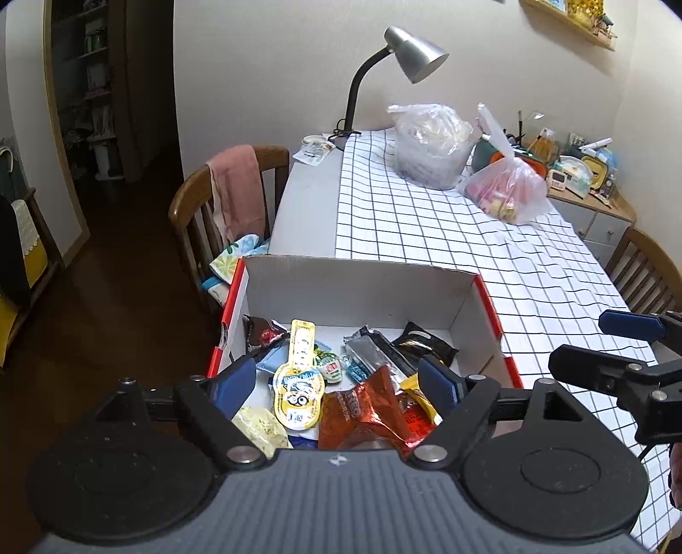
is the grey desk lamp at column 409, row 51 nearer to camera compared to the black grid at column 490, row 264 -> no
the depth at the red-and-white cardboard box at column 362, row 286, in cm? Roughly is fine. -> 37 centimetres
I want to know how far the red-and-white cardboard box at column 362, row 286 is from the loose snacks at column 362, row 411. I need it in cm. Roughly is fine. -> 15 centimetres
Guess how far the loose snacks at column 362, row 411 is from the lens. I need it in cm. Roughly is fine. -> 26 centimetres
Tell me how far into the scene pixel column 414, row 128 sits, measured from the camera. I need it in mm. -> 707 millimetres
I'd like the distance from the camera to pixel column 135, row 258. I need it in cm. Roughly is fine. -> 152 centimetres
